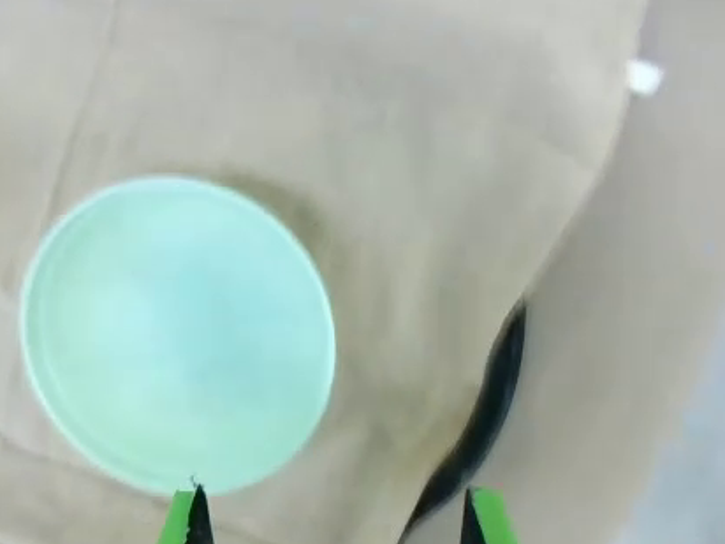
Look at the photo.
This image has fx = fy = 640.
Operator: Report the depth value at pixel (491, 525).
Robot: 12.2 centimeters
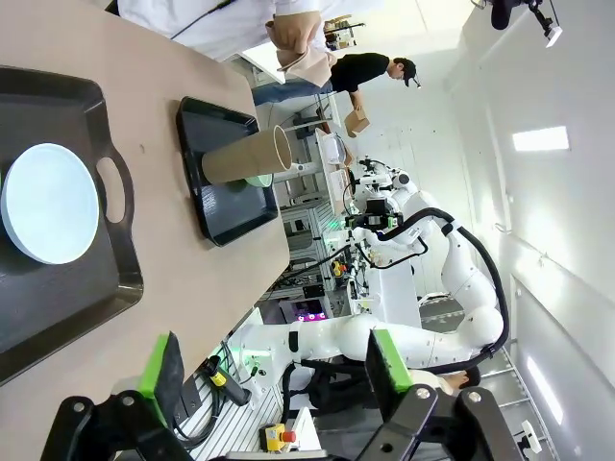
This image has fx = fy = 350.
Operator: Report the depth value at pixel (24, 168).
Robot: 23.4 centimeters
